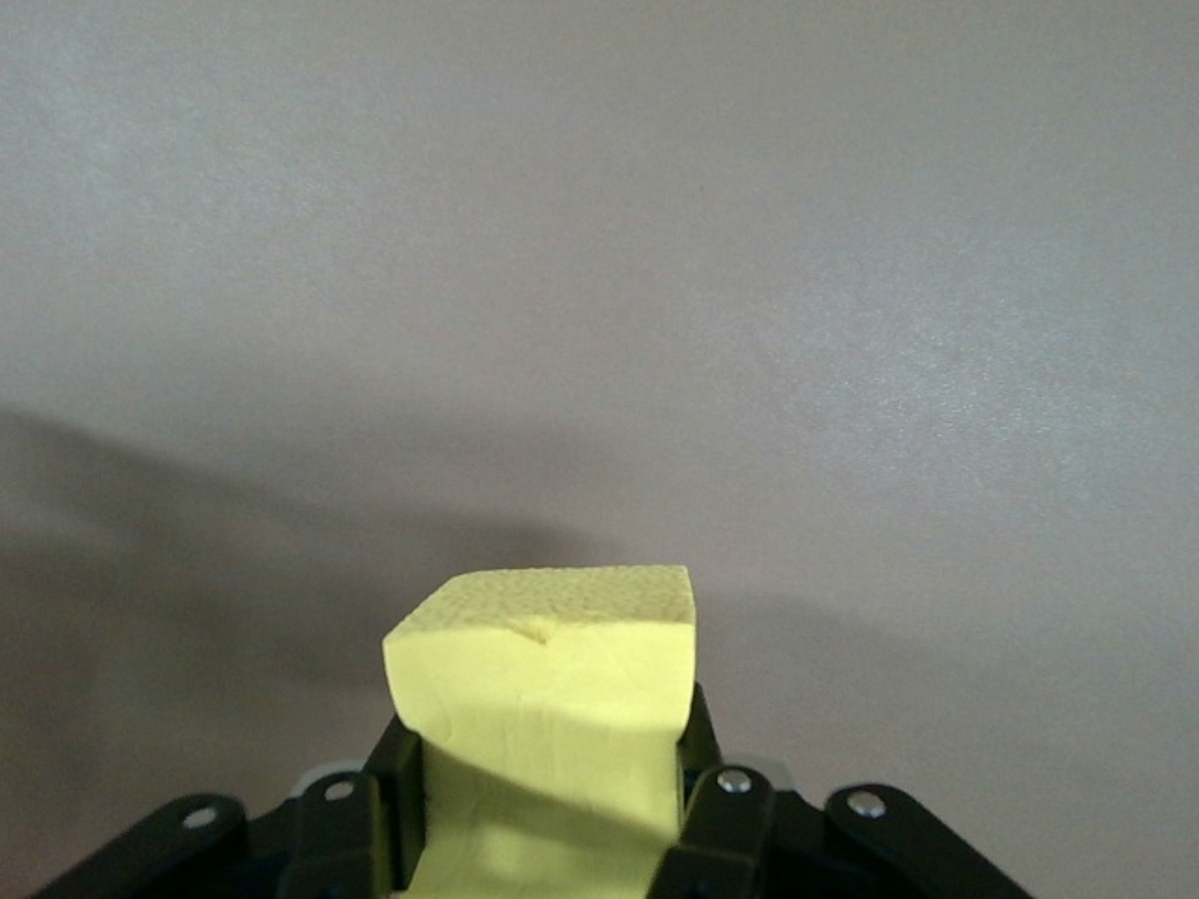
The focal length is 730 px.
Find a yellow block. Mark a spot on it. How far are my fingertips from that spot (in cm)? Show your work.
Where the fingertips would meet: at (556, 716), depth ≈ 16.4 cm
Yellow block: at (544, 682), depth ≈ 12.7 cm
Forward = object depth - fingertip depth = 12.7 - 16.4 = -3.7 cm
Right of the fingertips ≈ 0.0 cm
Down from the fingertips ≈ -1.9 cm
Straight-line distance = √(forward² + right² + down²) = √((-3.7)² + 0.0² + (-1.9)²) = 4.2 cm
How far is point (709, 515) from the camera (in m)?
0.258
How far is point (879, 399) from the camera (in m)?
0.251
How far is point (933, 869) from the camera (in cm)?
9.2
